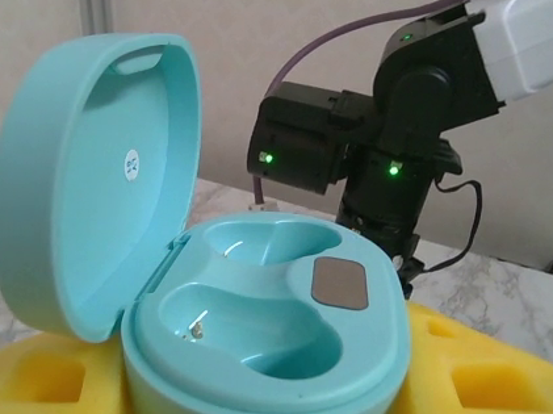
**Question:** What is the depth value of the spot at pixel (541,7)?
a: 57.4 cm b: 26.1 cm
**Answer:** b

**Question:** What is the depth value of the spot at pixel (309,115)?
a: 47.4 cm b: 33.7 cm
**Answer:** b

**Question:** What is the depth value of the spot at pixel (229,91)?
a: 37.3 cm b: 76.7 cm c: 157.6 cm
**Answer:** b

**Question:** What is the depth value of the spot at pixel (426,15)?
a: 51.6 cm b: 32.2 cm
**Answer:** b

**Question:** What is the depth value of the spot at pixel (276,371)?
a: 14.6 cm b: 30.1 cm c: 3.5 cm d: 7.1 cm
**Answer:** d

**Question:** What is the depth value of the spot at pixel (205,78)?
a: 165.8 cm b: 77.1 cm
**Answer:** b

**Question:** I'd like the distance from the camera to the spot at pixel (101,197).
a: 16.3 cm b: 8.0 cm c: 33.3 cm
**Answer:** b

